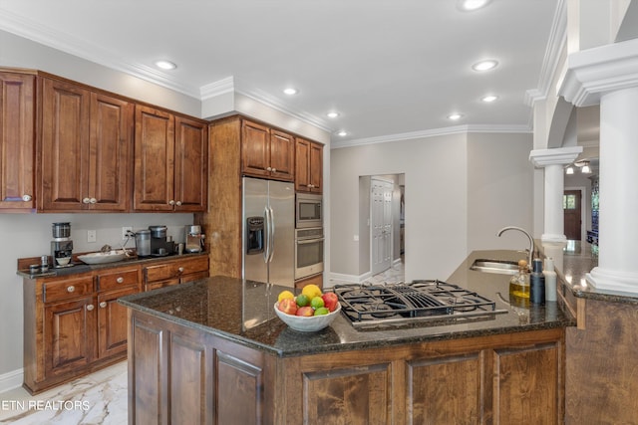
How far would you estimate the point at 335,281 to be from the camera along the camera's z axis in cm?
617

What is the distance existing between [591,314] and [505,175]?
414 centimetres

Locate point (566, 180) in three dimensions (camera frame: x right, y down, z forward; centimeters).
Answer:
(828, -107, 1066)

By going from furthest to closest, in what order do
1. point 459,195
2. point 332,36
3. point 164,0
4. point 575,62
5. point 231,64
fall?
1. point 459,195
2. point 231,64
3. point 332,36
4. point 164,0
5. point 575,62

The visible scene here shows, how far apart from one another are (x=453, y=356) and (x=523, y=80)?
318cm

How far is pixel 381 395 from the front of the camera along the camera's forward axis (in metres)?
1.20

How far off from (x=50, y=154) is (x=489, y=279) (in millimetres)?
3415

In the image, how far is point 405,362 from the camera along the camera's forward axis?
1.23 m

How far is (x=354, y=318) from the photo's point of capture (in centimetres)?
137

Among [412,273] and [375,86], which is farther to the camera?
[412,273]

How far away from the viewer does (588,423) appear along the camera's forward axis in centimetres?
138

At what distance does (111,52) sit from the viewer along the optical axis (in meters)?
2.69

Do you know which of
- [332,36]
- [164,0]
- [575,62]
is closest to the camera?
[575,62]

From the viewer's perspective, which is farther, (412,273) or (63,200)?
(412,273)

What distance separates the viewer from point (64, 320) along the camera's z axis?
2449 mm

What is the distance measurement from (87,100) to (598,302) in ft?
11.8

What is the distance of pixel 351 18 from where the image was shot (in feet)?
7.31

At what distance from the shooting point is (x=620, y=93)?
131 cm

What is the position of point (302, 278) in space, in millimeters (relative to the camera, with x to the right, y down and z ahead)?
(-223, 893, 4328)

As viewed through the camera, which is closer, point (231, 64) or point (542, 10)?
point (542, 10)

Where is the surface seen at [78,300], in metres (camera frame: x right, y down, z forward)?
(-1.90, 0.69, 2.52)

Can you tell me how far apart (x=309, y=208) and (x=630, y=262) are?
3503mm

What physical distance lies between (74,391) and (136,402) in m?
1.20
